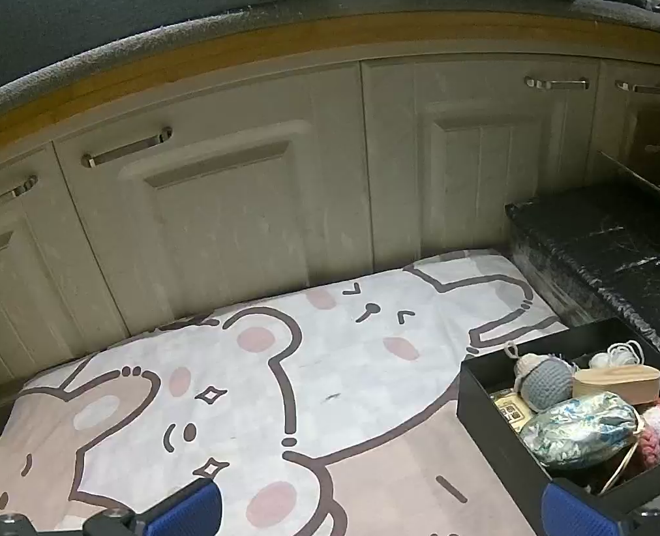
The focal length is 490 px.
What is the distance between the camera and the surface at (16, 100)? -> ~40.0cm
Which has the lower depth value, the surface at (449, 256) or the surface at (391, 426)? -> The surface at (391, 426)
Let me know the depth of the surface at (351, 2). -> ~44.5cm
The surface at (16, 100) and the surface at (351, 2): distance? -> ~34.6cm
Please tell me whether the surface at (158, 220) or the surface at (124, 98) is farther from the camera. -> The surface at (158, 220)
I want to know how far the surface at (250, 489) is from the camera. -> ~40.4cm
